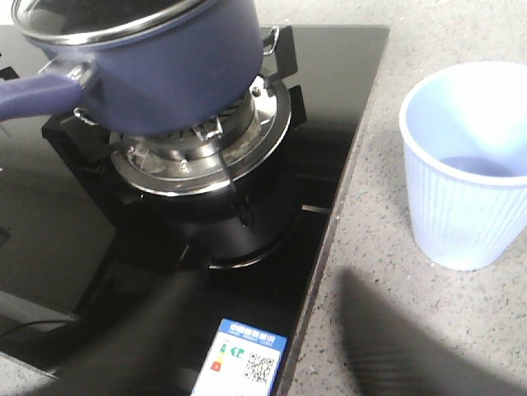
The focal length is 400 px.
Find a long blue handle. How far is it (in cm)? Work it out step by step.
Location: (44, 94)
Edges: (37, 75), (42, 113)
Size in pixels = √((42 − 37)² + (113 − 75)²) = 38 px
Real size ≈ 2.4 cm
Distance = focal length × real size / size in pixels = 400 × 2.4 / 38 = 25.3 cm
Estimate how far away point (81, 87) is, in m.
0.257
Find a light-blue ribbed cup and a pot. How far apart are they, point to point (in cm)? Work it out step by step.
Light-blue ribbed cup: pixel (464, 115), depth ≈ 24.4 cm
Pot: pixel (152, 68), depth ≈ 26.1 cm
Gap across the image ≈ 19.3 cm
Depth gap = 26.1 − 24.4 = 1.7 cm
Distance = √(gap across the image² + depth gap²) = √(19.3² + 1.7²) = 19.4 cm
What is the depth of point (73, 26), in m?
0.249
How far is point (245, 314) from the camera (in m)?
0.274
